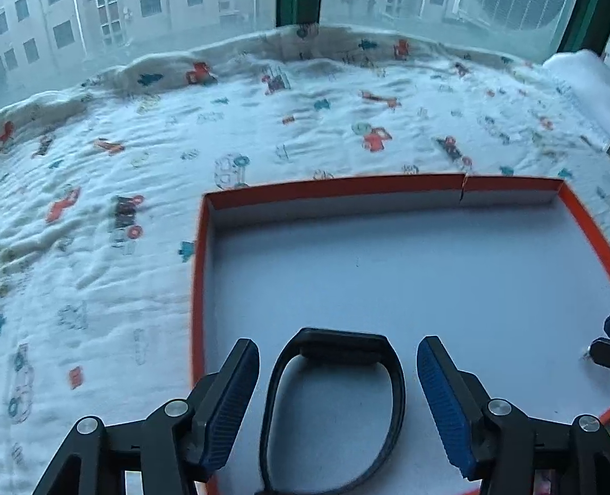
The camera is separated from the orange tray located at (x=598, y=241) by 19 cm.
The range from the camera to the surface at (x=128, y=292) is 19 cm.
Straight-line distance, the surface at (x=503, y=427) to the orange tray located at (x=598, y=241): 24 cm.
The camera depth at the surface at (x=162, y=387) is 15 cm.
The real-world distance between the surface at (x=128, y=292) and the surface at (x=162, y=387) is approximately 7 cm.
The distance between the lens and the surface at (x=434, y=260) is 20 cm.
With the surface at (x=503, y=427) set to zero depth, the surface at (x=575, y=104) sits at 32 cm.
From the viewpoint of this photo, the surface at (x=342, y=133) is 28 cm away.
